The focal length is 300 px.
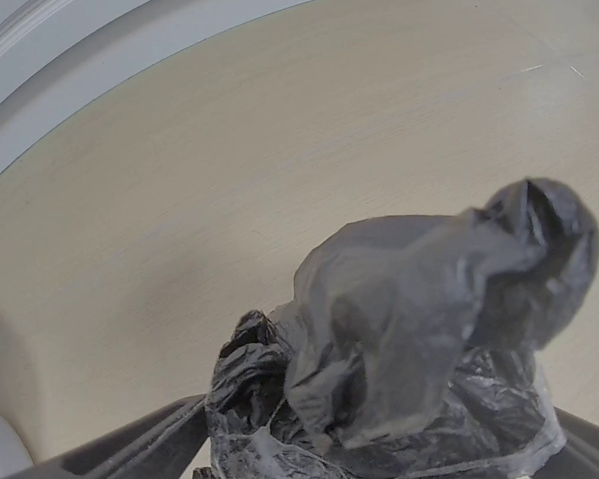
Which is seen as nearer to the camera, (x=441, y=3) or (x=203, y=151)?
(x=203, y=151)

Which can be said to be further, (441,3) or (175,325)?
(441,3)

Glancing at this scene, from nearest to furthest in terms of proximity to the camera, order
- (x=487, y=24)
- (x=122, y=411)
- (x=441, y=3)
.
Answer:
(x=122, y=411) < (x=487, y=24) < (x=441, y=3)

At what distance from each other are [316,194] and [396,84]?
0.145 m

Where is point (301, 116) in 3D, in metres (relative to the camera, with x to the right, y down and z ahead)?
(0.000, -0.110, 0.265)

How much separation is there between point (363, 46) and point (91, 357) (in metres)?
0.391

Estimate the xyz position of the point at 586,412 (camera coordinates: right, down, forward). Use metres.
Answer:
(0.178, 0.111, 0.123)

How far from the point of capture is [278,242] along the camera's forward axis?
0.217 m

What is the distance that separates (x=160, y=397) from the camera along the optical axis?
0.187 meters

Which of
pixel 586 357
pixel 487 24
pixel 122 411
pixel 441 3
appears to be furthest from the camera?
pixel 441 3

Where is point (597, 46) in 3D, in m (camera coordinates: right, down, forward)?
(0.405, -0.284, 0.258)

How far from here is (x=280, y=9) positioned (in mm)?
357

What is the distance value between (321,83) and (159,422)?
29.6 cm

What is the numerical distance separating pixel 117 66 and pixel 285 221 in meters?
0.326

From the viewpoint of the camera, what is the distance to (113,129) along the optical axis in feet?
1.042

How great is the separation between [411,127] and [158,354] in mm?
264

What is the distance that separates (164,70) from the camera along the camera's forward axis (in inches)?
13.64

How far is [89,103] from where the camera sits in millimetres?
358

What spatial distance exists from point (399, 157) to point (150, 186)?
218mm

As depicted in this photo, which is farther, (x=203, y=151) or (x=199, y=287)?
(x=203, y=151)

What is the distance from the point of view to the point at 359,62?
287 millimetres

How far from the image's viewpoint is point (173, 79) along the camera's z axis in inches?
13.12

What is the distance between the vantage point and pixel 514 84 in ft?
0.800
